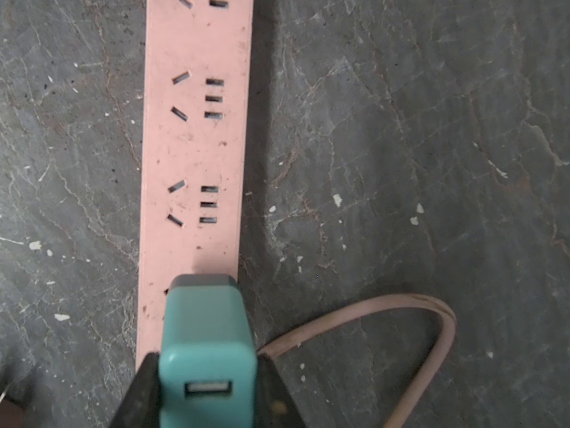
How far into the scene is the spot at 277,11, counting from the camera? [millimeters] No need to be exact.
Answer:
157 mm
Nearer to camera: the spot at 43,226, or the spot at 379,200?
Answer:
The spot at 43,226
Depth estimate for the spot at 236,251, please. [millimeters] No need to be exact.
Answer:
140 mm
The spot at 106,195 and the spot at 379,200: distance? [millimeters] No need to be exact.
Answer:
151 mm
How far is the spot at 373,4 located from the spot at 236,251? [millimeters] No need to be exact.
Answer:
143 mm
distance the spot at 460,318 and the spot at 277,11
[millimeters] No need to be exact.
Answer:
208 mm
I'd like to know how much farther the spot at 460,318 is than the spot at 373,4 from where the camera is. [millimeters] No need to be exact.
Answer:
60 mm
